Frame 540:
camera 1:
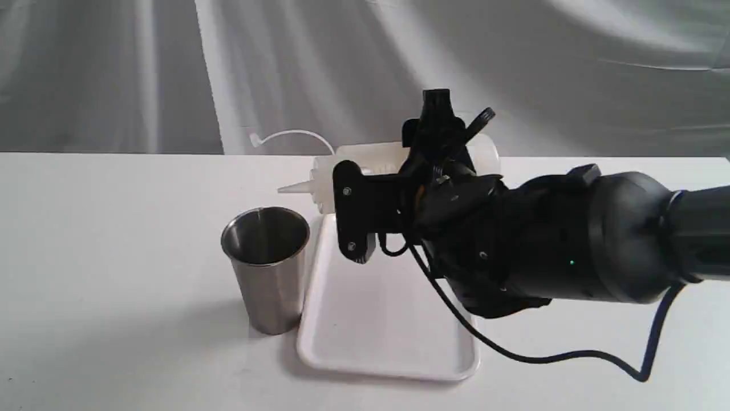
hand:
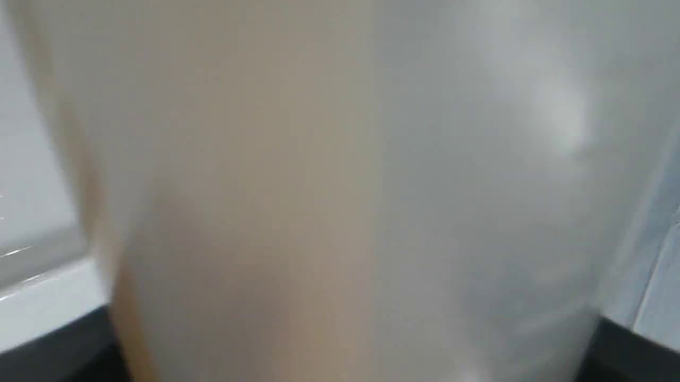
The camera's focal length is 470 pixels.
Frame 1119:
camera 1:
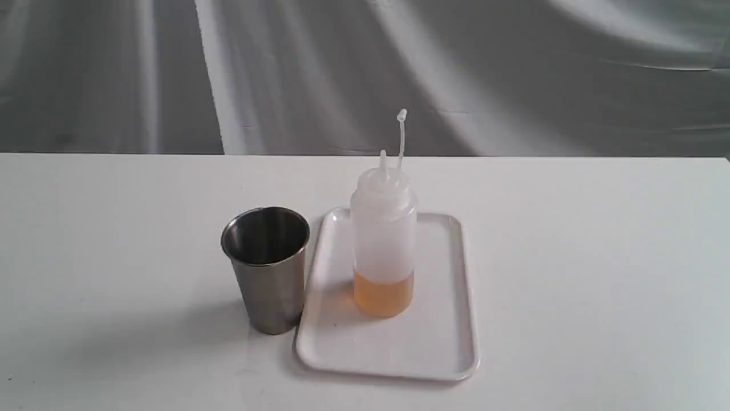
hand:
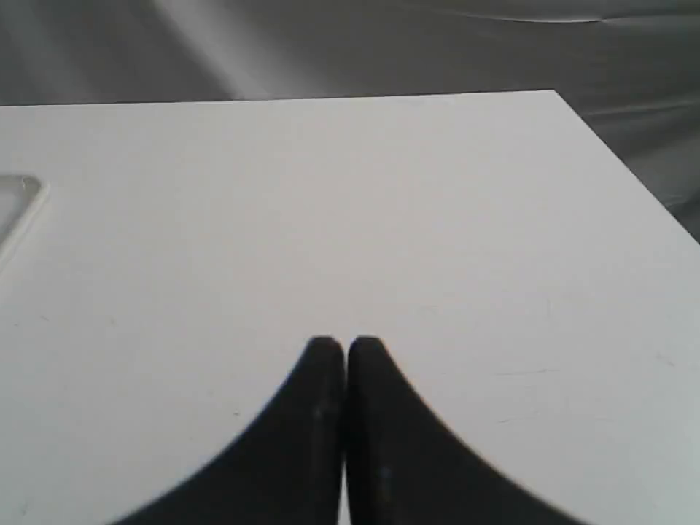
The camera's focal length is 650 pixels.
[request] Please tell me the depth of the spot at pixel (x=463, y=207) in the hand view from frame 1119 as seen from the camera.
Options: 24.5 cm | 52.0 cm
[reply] 52.0 cm
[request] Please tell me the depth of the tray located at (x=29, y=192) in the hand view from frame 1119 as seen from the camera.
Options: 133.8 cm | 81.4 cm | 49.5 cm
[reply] 49.5 cm
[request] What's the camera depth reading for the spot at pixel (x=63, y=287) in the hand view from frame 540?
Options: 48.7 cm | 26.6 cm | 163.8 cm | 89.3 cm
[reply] 26.6 cm
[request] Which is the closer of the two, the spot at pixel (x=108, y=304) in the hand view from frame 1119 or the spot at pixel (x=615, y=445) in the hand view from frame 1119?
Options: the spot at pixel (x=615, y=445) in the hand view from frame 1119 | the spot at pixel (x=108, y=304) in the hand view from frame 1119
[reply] the spot at pixel (x=615, y=445) in the hand view from frame 1119
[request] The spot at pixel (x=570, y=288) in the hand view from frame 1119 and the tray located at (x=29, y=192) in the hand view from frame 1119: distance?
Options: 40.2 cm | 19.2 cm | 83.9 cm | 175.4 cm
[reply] 40.2 cm
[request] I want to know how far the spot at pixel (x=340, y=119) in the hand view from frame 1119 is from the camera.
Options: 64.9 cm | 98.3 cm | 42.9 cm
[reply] 64.9 cm
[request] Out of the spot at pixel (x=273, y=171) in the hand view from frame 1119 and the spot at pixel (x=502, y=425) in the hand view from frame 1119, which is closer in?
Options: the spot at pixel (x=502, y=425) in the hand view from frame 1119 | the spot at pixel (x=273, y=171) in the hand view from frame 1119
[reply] the spot at pixel (x=502, y=425) in the hand view from frame 1119
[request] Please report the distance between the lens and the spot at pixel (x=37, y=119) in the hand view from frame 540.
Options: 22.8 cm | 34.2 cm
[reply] 22.8 cm
